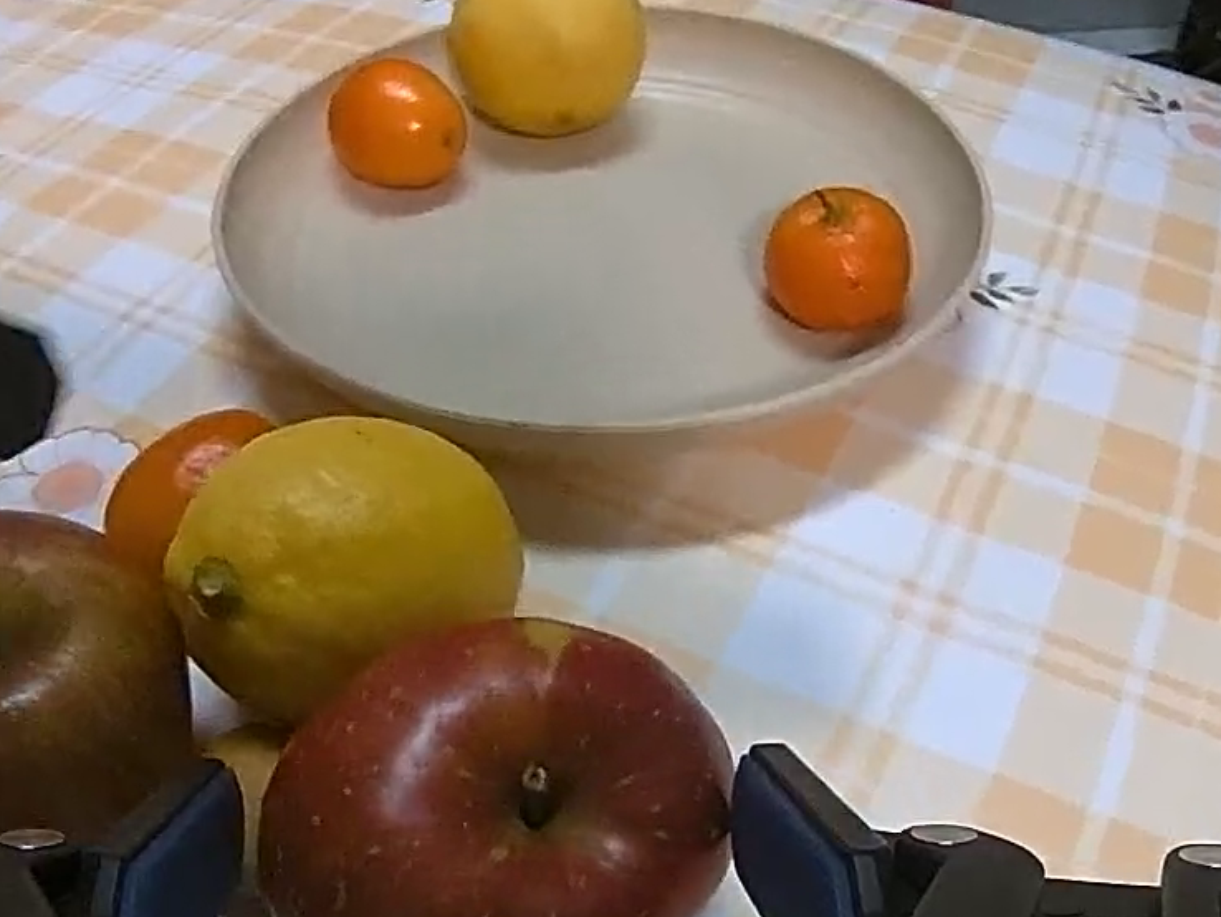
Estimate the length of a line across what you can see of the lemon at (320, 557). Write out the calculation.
Physical size ≈ 5.6 cm
Edge pixels: (182, 628), (486, 473)
Size in the image = √((486 − 182)² + (628 − 473)²) = 341 px
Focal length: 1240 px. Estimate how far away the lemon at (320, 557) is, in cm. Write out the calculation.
Depth = focal length × physical size ÷ size in the image = 1240 × 5.6 ÷ 341 = 20.4 cm
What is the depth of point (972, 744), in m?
0.210
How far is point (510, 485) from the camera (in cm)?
26.4
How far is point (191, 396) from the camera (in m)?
0.295
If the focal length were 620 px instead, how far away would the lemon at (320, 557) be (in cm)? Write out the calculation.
Depth = focal length × physical size ÷ size in the image = 620 × 5.6 ÷ 341 = 10.2 cm
